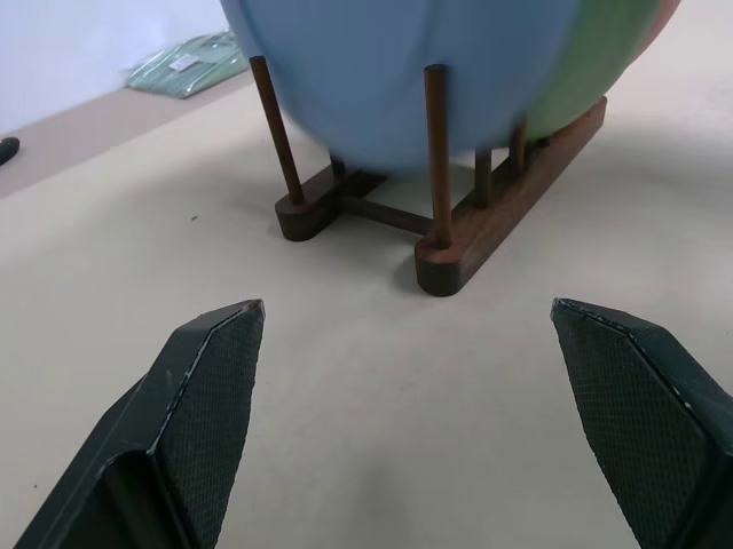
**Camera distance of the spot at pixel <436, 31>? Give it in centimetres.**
15.4 cm

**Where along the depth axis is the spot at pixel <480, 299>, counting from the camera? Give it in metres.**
0.203 m

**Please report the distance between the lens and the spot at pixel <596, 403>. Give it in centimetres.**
8.5 cm

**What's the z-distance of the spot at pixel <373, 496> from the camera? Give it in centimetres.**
13.9 cm

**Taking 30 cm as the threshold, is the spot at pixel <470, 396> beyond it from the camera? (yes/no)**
no

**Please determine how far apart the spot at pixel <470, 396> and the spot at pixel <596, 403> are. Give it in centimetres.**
8.1 cm

